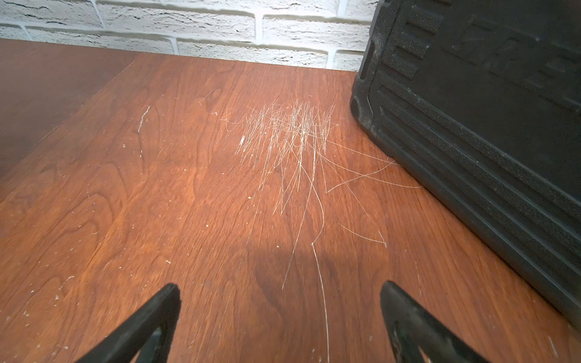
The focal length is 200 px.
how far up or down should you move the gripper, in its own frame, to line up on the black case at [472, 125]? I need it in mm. Up 52 millimeters.
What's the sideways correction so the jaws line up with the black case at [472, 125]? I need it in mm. Right 145 millimeters.
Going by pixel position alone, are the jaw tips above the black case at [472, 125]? No.
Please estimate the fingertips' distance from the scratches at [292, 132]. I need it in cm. 19.2 centimeters.
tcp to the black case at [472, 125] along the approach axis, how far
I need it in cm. 9.5 centimeters.
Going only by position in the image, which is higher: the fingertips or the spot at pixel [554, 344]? The fingertips.
